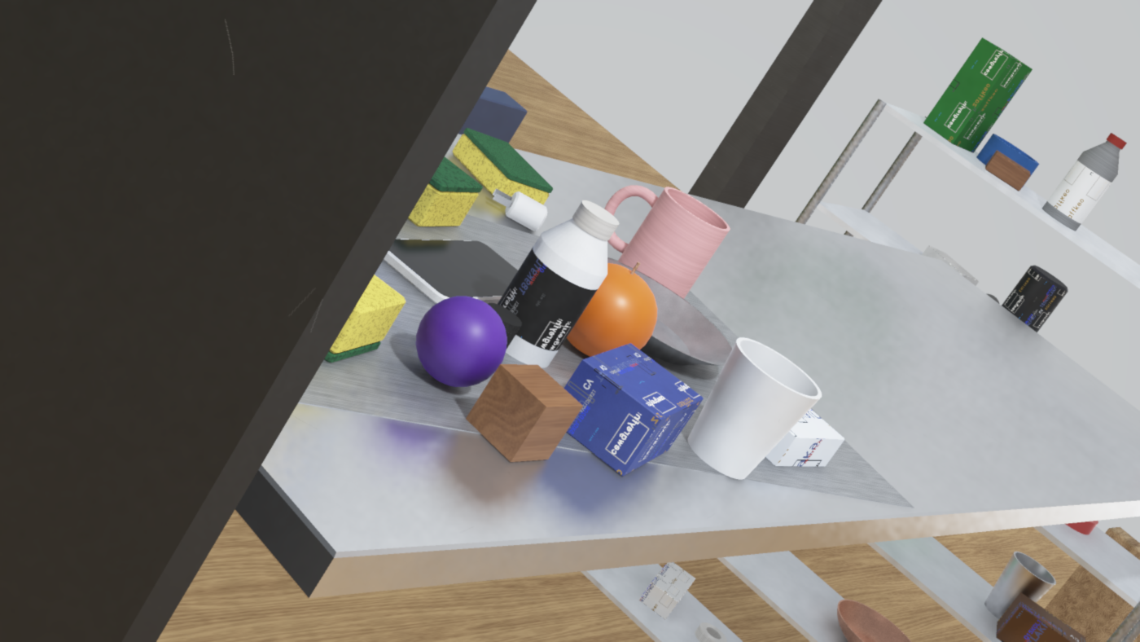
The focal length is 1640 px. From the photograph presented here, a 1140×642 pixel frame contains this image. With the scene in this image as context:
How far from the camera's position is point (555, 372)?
3.797 ft

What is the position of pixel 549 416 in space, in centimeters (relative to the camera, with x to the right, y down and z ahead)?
(-1.2, 5.7, 97.9)

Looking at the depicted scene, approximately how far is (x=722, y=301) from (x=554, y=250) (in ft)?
1.657

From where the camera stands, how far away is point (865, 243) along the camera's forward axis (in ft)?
7.650

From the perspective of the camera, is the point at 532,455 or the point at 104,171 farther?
the point at 532,455

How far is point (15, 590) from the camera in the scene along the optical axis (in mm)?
726

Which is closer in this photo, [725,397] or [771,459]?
[725,397]

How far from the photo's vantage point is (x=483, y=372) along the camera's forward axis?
1007 mm

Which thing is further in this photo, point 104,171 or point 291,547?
point 291,547

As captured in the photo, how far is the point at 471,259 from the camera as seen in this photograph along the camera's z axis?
124.3 cm

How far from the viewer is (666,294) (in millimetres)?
1421

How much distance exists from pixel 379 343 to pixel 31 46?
32.4 centimetres

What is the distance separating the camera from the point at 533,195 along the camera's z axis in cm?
148.0

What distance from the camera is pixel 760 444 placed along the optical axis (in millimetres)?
1159

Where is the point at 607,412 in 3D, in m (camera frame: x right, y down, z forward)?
(0.024, 0.059, 1.058)

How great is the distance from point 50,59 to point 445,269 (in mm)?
481

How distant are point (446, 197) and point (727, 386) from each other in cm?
27.6

